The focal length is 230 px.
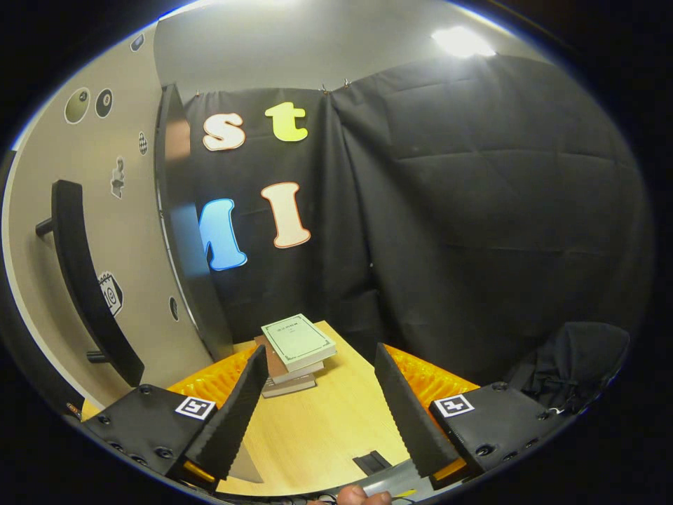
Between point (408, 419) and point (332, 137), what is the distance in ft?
3.529

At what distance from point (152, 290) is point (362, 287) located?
0.862m

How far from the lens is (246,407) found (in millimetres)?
83

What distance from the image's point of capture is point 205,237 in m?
0.697

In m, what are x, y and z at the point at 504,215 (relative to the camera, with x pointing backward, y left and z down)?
(-0.544, -0.521, -0.131)

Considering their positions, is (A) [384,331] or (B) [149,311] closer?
(B) [149,311]

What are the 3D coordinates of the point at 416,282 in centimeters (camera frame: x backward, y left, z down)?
(-82.4, -30.8, 12.8)

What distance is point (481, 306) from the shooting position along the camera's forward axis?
64.8 centimetres

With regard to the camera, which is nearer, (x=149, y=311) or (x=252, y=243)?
(x=149, y=311)

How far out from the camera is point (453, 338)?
28.76 inches

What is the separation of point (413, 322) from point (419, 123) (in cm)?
87.5

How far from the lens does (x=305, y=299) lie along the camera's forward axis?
91.9cm

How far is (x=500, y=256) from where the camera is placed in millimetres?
580

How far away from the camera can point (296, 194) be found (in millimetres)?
873

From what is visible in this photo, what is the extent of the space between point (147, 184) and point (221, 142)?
61.1cm

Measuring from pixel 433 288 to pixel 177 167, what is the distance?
0.894 metres

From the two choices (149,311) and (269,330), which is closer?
(149,311)

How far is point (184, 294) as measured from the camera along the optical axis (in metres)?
0.332

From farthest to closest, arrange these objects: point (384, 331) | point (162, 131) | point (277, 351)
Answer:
1. point (384, 331)
2. point (277, 351)
3. point (162, 131)

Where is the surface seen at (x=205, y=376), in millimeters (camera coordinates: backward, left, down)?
(-88, 69, 76)

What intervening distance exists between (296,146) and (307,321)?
0.795 m

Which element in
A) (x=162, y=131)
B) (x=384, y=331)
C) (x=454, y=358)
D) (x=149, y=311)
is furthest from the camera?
(x=384, y=331)

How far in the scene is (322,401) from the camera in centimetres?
47.5
